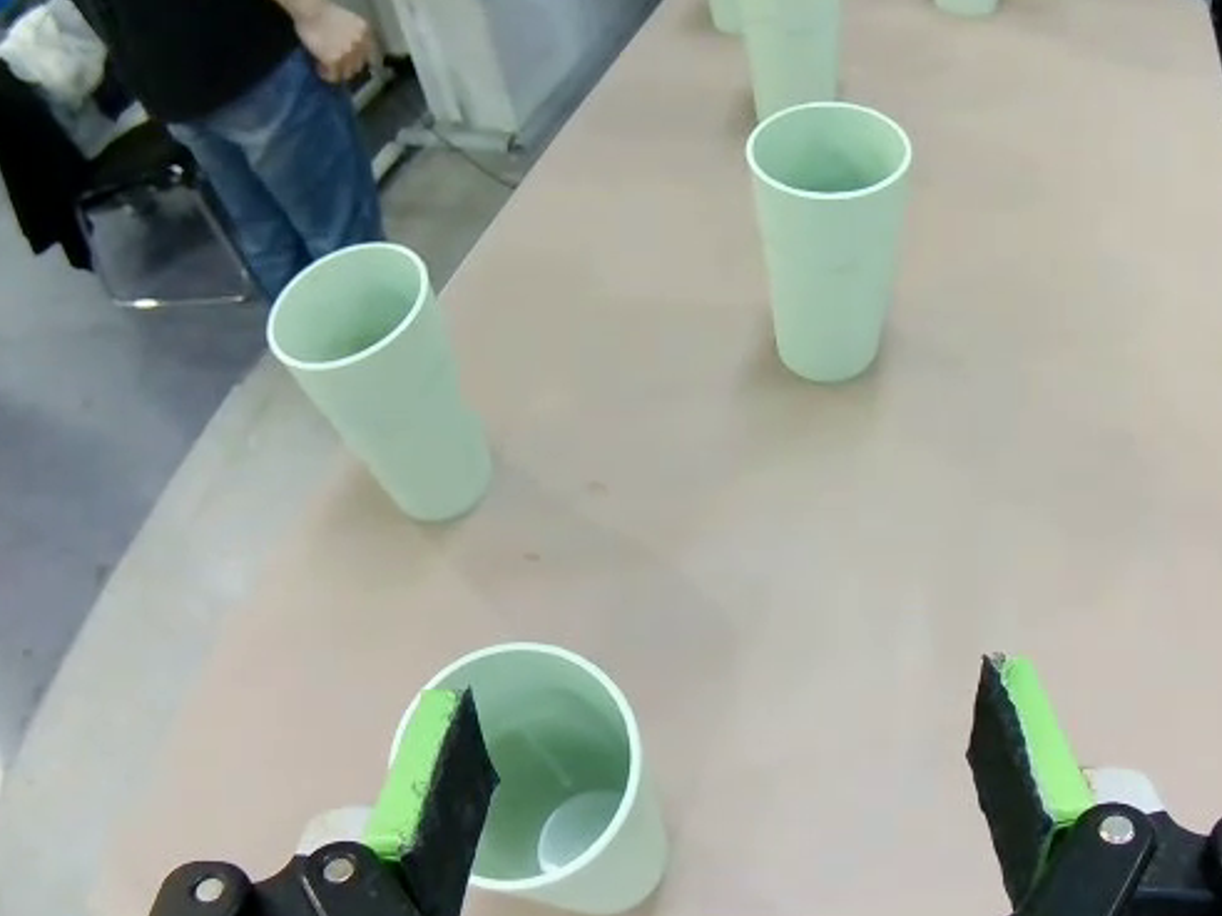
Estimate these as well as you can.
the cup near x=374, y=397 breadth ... 74 millimeters
